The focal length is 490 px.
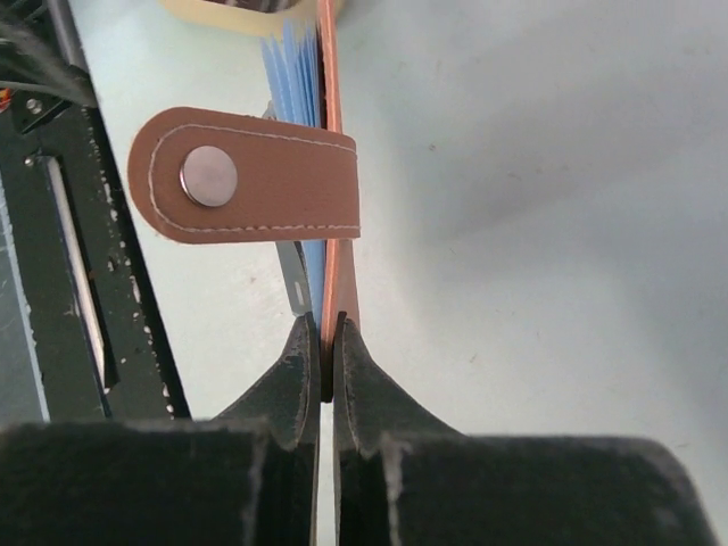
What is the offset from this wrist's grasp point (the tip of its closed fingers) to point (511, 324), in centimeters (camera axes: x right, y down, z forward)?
(10.1, 1.5, 16.0)

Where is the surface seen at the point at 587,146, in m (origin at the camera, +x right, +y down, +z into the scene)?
(0.138, -0.079, 0.312)

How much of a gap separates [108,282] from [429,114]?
297 mm

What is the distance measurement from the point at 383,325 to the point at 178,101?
27.0 cm

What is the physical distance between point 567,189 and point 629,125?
0.172ft

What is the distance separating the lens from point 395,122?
354 mm

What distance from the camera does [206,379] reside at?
36.6 cm

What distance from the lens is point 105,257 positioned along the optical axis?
413 millimetres

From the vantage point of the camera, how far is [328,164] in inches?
4.24

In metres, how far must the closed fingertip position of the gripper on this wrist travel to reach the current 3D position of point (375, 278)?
0.191

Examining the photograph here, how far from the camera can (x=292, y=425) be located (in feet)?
0.240

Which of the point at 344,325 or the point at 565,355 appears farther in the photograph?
the point at 565,355

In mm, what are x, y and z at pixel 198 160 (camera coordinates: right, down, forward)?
(-28, -19, 82)

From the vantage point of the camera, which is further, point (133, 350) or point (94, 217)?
point (94, 217)

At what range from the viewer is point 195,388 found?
0.368m

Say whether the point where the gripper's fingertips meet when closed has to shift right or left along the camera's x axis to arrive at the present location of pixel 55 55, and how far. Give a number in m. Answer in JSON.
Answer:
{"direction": "left", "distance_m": 0.111}

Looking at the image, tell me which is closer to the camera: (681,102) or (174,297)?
(681,102)

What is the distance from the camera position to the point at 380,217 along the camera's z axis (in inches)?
13.58

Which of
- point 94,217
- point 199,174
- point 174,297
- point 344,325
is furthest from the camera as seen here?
point 94,217

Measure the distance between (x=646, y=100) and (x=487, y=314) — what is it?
161 mm

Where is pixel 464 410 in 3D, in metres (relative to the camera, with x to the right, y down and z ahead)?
(0.062, 0.085, 0.308)

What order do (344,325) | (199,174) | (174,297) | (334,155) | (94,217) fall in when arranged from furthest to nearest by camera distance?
(94,217) > (174,297) > (344,325) > (334,155) > (199,174)

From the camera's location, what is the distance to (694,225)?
28.9 centimetres

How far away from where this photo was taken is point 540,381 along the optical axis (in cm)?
29.8

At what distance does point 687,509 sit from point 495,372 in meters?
0.286

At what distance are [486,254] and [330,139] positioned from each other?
0.754ft

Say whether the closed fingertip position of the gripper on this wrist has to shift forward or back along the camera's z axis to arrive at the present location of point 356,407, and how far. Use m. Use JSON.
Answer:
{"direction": "back", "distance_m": 0.066}
